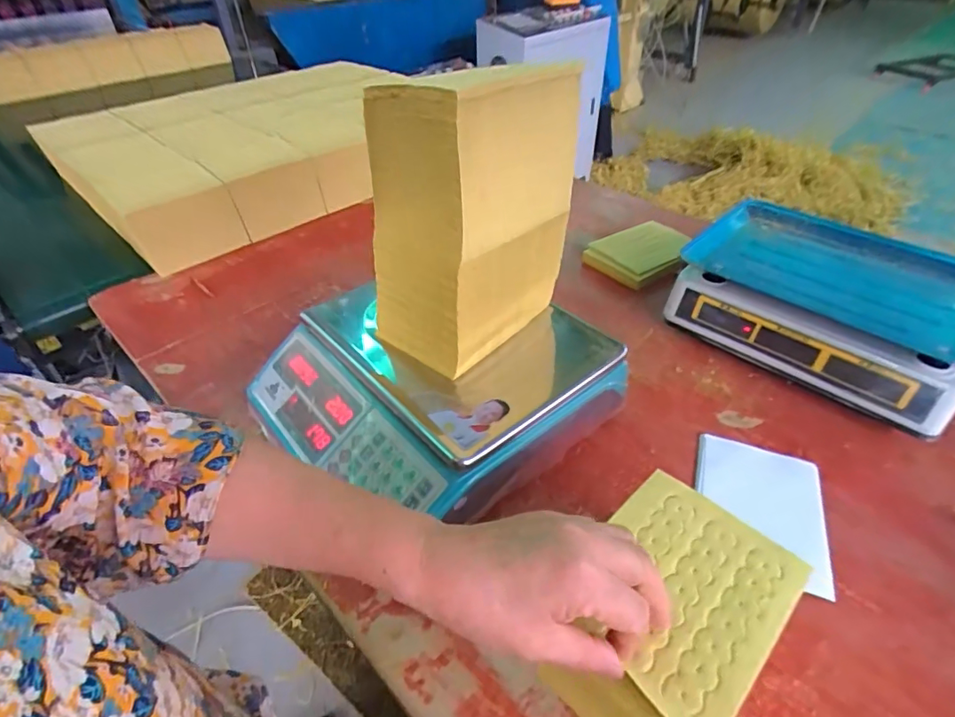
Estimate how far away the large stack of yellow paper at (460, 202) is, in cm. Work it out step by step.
Endpoints: (456, 71), (456, 378)
Real span: about 30.7 cm
Apparent span = 378 - 71 = 307 px
Focal length: about 510 px
Depth = focal length * real span / apparent span = 510 * 30.7 / 307 = 51.0 cm
